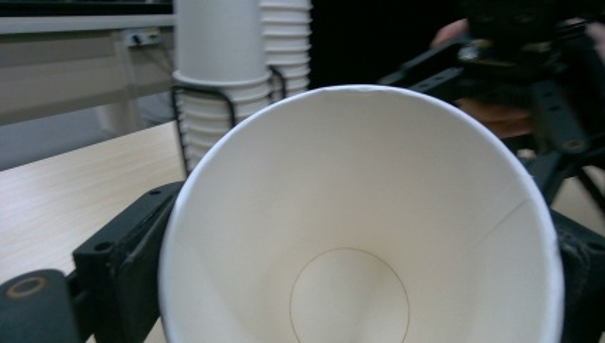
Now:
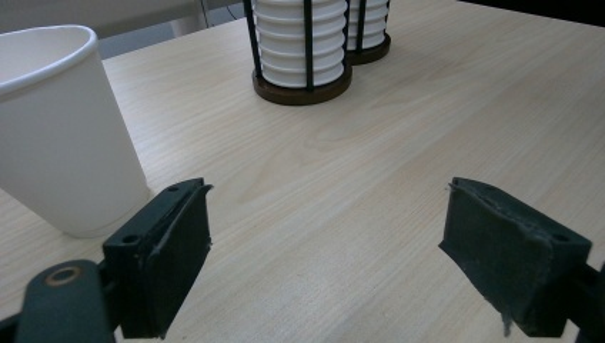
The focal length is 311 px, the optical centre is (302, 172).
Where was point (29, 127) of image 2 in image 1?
out of view
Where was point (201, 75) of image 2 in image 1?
[131, 184]
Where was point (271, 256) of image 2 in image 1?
out of view
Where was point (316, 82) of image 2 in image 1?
hidden
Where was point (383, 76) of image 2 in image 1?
hidden
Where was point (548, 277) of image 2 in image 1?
on the gripper
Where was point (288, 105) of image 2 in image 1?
hidden
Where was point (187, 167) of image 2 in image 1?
hidden
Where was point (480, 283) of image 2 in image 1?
on the gripper
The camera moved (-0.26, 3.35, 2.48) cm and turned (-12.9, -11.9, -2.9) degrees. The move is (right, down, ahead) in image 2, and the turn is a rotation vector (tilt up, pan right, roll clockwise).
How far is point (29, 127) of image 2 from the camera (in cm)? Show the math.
Same point in image 1: out of view, so can't triangulate
Depth by eye: about 13.2 cm
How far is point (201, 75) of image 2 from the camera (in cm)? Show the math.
Same point in image 1: (131, 184)
Lens distortion: small
Without the rotation = (131, 184) rotated by (12.9, 11.9, 2.9) degrees = (207, 108)
Parallax in y = 108 - 75 = 33 px
Pixels from centre = 108 - 172 = -64 px
Depth = (focal length * move down - pixels from centre * move ahead) / parallax = (311 * 3.35 - (-64) * 2.48) / 33 = (1041.85 - (-158.72)) / 33 = 1200.57 / 33 = 36.4 cm
